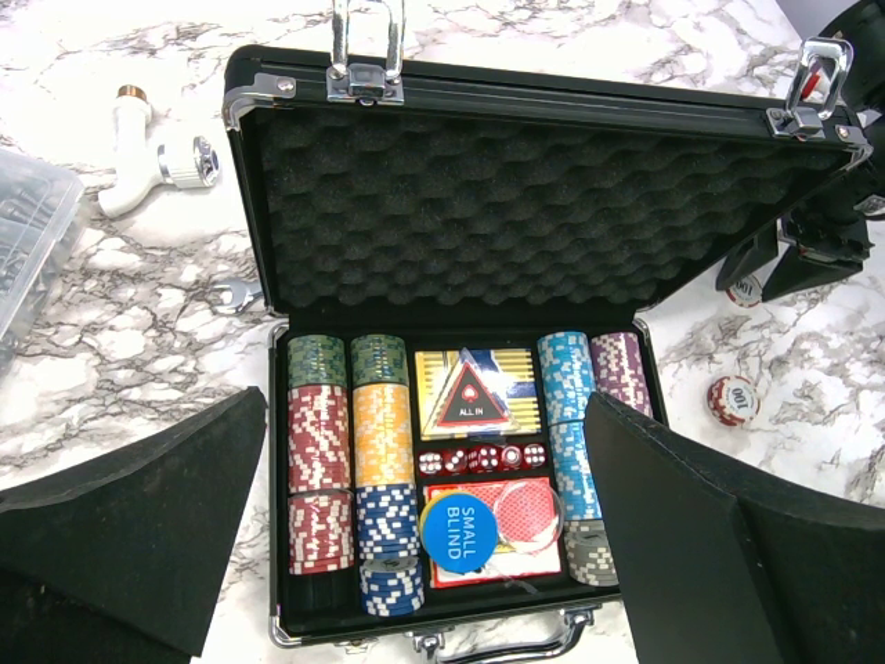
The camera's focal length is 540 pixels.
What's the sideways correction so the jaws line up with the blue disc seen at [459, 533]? From here, 1.5 cm to the right.
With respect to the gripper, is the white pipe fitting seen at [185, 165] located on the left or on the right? From what I can see, left.
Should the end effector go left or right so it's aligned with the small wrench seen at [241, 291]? Left, as far as I can tell.
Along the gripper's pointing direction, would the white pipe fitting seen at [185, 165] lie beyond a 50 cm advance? no
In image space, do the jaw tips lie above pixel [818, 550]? Yes.
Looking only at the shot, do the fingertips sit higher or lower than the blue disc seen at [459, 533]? In the shot, the fingertips appear higher than the blue disc seen at [459, 533].
